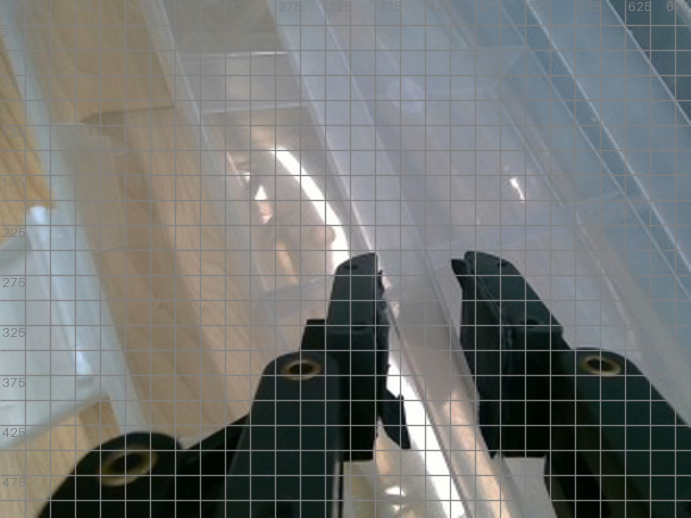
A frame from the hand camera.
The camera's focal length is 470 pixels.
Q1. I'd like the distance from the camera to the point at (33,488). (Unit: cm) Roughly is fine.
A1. 21cm.

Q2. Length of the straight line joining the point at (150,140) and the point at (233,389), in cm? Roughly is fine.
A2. 16cm.

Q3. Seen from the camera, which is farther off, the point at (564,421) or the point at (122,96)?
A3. The point at (122,96).

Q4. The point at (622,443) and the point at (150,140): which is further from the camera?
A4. The point at (150,140).

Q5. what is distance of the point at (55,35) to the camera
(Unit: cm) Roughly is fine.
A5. 32cm.

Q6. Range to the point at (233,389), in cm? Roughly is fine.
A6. 25cm.

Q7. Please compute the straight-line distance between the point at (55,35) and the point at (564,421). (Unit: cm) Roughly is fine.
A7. 37cm.

